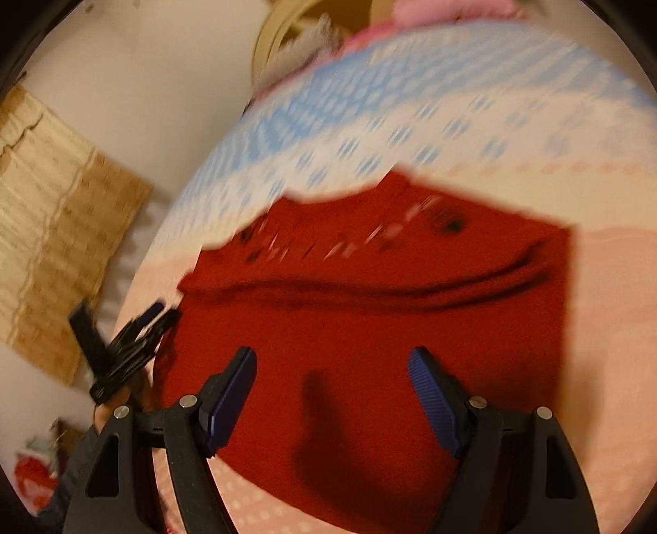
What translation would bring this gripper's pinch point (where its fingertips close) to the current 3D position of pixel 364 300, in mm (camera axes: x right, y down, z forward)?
(22, -25, 43)

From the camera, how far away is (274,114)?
63.8cm

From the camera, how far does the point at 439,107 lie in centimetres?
23.9

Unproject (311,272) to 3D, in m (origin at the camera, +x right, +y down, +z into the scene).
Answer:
(-0.016, -0.009, 0.200)

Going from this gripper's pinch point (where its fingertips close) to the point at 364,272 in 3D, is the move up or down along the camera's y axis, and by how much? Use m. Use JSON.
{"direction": "up", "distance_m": 0.044}

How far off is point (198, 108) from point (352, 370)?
2.379 meters

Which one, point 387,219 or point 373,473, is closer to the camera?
point 373,473

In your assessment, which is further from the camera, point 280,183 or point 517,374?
point 280,183

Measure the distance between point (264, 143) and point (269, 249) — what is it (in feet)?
1.269

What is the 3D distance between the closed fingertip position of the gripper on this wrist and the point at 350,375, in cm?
3.6

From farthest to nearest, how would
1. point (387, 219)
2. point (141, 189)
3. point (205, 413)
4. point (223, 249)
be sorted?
point (141, 189) → point (223, 249) → point (387, 219) → point (205, 413)

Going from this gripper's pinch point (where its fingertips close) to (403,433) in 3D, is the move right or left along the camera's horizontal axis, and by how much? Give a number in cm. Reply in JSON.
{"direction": "right", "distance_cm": 4.0}

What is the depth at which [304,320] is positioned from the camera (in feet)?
0.637

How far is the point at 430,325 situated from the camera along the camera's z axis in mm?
140

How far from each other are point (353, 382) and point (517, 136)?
26.3 centimetres

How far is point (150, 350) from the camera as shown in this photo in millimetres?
222

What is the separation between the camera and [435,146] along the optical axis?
8.50 inches

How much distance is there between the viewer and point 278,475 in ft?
0.457

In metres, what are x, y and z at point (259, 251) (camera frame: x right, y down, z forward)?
(-0.082, -0.036, 0.279)

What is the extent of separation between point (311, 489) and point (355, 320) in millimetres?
124

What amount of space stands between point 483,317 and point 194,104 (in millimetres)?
2418

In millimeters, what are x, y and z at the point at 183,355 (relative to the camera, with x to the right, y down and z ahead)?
(-170, 84, 247)

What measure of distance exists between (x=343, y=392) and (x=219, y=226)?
14.58 inches

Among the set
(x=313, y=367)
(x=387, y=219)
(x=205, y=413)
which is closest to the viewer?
(x=205, y=413)

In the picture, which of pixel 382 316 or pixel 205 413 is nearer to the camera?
pixel 205 413

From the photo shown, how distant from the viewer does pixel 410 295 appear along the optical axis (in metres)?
0.155

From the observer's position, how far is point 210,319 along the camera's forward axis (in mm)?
252
